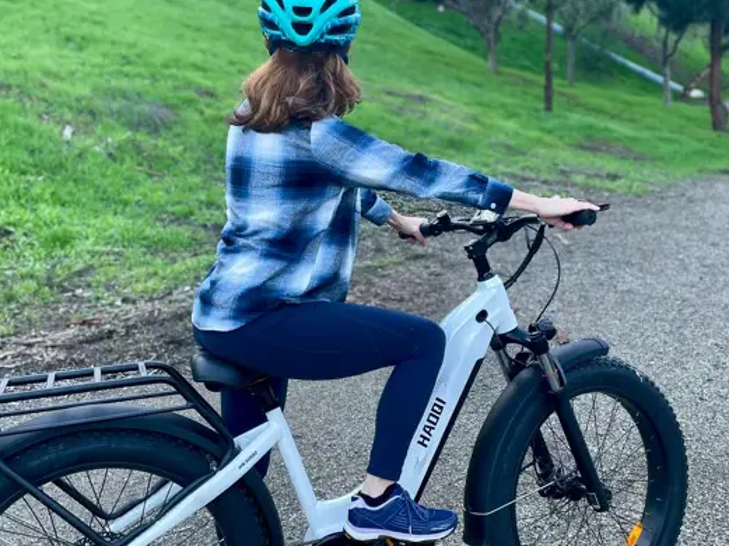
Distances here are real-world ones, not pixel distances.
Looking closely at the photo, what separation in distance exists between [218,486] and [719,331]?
5.02 m

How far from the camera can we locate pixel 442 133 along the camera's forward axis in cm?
1651

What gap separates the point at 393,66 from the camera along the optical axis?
2684cm

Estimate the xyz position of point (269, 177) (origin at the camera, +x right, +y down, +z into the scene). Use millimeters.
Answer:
(-289, -295, 2674)

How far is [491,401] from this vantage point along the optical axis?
17.2ft

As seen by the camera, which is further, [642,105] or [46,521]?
[642,105]

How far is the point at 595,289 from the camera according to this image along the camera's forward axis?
7713 millimetres

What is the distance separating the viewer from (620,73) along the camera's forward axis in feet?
153

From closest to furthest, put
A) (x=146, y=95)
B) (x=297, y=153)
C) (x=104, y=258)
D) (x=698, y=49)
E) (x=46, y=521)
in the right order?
(x=297, y=153), (x=46, y=521), (x=104, y=258), (x=146, y=95), (x=698, y=49)

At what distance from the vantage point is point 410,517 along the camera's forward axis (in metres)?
2.88

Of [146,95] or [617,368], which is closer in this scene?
[617,368]

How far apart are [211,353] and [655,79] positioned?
49.4 m

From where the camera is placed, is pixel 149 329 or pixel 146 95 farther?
pixel 146 95

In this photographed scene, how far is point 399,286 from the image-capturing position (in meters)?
7.59

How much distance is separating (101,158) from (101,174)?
1.72ft

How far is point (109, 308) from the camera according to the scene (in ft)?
22.8

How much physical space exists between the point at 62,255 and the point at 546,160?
9.99m

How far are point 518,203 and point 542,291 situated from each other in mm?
4978

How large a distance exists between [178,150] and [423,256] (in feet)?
16.7

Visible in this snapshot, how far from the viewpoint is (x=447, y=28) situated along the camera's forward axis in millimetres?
46035

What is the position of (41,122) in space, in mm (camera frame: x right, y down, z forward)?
(-4276, -1989, 11898)

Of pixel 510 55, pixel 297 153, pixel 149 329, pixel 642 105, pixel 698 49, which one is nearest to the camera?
pixel 297 153

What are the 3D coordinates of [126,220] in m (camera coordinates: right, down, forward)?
(-2.53, -0.55, 9.40)
